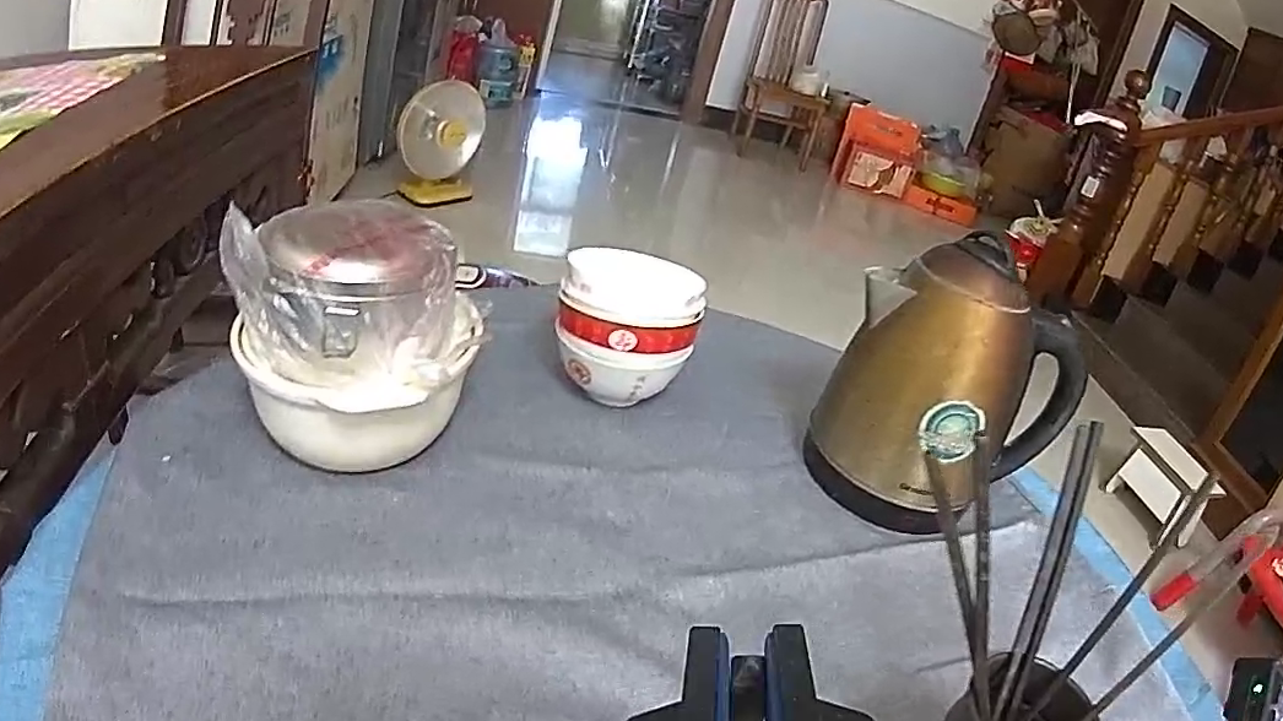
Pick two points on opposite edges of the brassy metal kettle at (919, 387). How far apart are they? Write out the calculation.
Actual span ≈ 22.5 cm
Endpoints: (808, 471), (1035, 301)
Span in the image = √((1035 - 808)² + (471 - 301)²) = 284 px
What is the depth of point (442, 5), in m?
2.767
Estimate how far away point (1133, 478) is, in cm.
191.2
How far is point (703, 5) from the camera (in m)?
4.055
